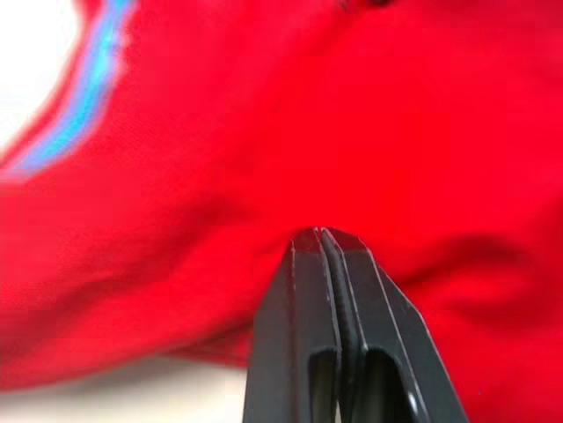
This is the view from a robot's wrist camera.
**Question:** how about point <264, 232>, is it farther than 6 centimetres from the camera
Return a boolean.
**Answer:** True

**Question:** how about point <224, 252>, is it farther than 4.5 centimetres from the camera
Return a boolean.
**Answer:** True

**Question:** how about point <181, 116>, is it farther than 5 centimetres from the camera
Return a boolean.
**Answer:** True

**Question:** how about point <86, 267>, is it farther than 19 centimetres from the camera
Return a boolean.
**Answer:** False

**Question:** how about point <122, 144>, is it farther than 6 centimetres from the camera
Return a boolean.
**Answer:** True

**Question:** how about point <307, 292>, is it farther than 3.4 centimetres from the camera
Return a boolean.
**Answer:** True

